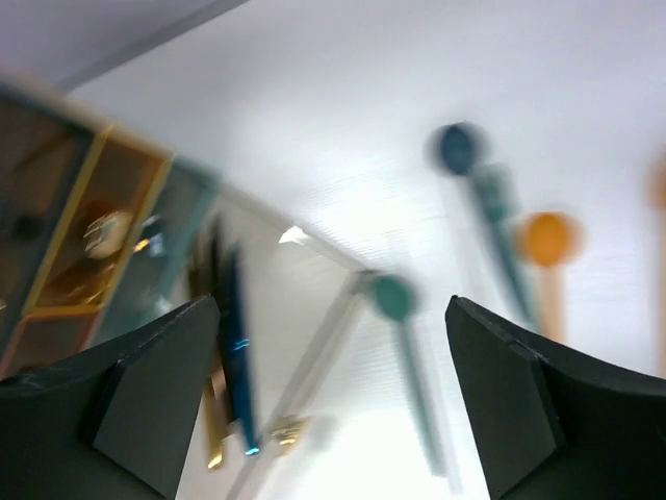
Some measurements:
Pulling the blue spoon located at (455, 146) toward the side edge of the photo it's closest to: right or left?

right

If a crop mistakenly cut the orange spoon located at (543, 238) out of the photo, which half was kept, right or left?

left

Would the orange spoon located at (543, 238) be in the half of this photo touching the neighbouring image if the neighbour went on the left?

no

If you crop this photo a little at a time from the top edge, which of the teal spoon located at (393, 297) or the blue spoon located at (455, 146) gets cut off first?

the blue spoon

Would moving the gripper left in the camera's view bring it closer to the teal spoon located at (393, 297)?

no

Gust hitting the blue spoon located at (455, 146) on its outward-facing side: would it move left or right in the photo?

left

